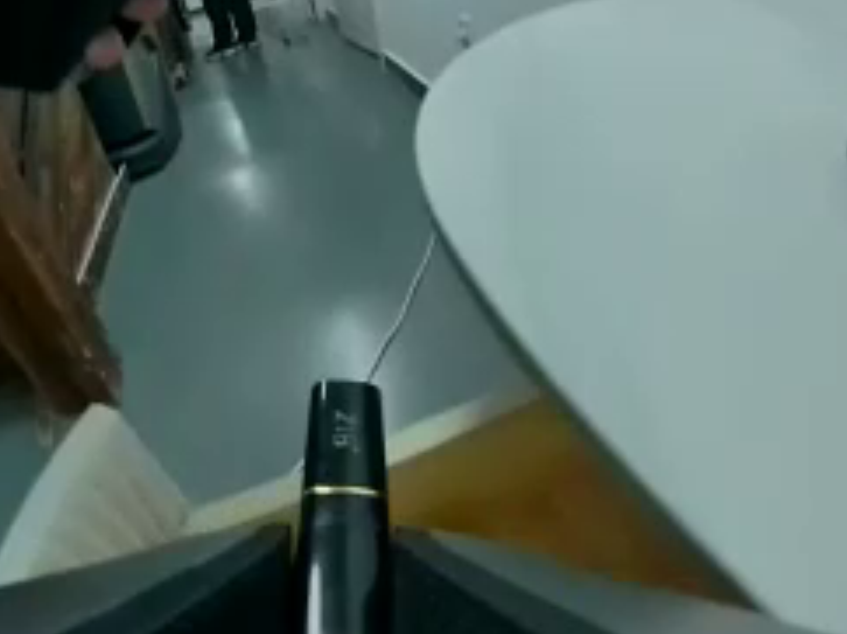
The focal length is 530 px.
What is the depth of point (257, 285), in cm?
143.4
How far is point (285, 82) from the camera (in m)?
2.86
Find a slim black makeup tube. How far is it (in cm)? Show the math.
Pixel: (341, 499)
Opposite edges: (299, 532), (390, 536)
Size in pixels = sqrt((390 - 299)^2 + (536 - 532)^2) = 91 px
Actual size ≈ 2.0 cm
Depth = focal length * actual size / size in pixels = 530 * 2.0 / 91 = 11.6 cm
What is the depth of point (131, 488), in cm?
19.0
